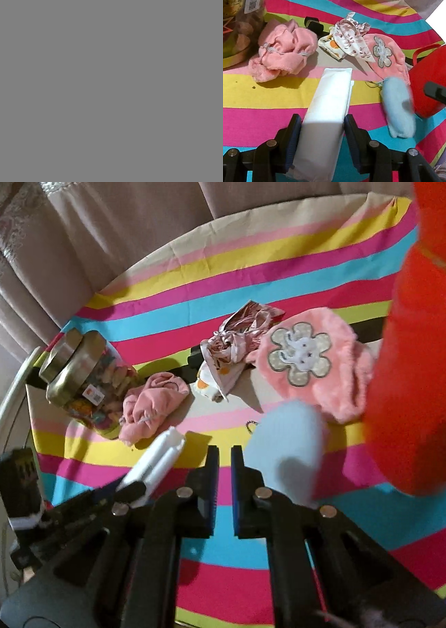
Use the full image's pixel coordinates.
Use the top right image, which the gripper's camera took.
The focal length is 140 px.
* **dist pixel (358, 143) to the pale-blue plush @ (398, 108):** 5.8in
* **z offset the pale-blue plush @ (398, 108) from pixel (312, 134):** 3.9in
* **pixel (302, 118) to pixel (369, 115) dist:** 4.1in
